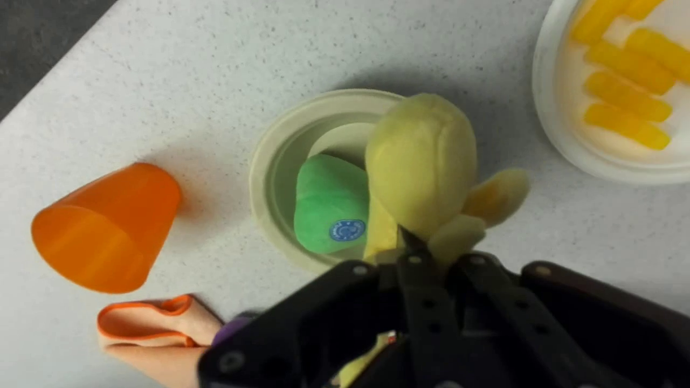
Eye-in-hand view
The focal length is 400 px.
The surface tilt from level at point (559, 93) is 44°.
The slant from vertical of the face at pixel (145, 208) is 11°.
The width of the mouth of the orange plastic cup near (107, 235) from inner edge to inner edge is 2.8 in.
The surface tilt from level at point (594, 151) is 38°.
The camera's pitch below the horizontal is 56°.
